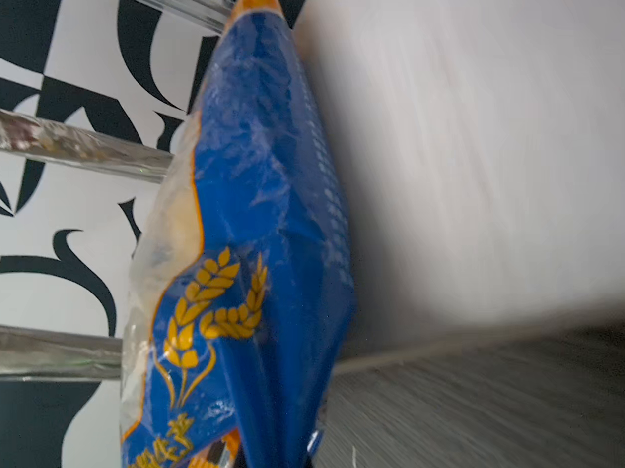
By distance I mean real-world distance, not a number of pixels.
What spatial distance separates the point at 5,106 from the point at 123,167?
0.228 metres

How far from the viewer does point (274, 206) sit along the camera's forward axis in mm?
87

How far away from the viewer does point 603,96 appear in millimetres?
51

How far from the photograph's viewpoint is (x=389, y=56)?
103 millimetres

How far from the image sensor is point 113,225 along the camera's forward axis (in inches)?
16.07

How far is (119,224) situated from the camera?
411 millimetres

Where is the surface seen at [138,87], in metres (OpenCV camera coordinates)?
(-0.228, -0.178, 0.416)

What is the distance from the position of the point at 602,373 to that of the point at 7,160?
20.58 inches

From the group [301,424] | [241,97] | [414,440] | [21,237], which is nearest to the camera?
[301,424]

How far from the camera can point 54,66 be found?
1.240 ft

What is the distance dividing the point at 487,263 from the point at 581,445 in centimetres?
7.9

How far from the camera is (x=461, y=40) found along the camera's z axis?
0.077m

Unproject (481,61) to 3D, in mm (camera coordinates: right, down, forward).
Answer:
(34, -33, 71)

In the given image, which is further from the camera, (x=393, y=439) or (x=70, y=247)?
(x=70, y=247)

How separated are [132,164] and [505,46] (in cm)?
28.9

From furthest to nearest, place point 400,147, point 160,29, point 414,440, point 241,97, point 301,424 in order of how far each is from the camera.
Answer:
point 160,29
point 414,440
point 241,97
point 400,147
point 301,424

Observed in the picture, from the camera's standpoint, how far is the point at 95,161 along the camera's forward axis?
26.8 centimetres

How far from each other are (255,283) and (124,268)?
41.1 cm

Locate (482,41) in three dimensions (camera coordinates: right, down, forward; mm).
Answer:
(35, -38, 72)

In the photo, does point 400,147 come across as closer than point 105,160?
Yes

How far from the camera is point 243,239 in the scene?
0.086m

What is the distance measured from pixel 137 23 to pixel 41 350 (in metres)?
0.390

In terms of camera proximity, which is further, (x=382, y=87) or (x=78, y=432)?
(x=78, y=432)
